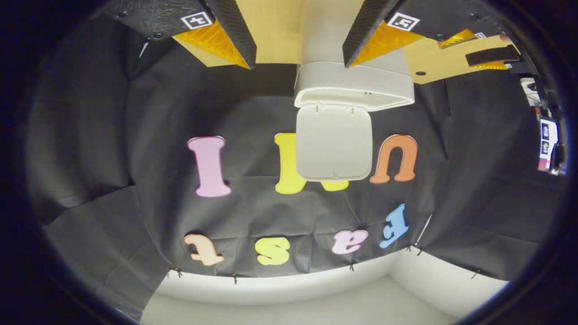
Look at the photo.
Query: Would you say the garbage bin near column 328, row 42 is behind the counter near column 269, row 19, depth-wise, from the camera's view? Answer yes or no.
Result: No
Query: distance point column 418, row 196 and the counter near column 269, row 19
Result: ~133.7 cm
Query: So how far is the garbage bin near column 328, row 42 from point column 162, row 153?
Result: ~82.1 cm
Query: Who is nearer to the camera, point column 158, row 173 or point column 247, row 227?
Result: Point column 158, row 173
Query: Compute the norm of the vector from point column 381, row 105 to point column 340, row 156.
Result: ~17.1 cm
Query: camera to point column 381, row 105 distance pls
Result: ~34.3 cm
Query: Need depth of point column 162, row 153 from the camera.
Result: ~68.7 cm
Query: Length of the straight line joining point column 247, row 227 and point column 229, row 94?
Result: ~73.3 cm
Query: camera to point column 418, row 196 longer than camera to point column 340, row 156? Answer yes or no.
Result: Yes
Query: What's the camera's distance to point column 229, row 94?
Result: ~70.1 cm
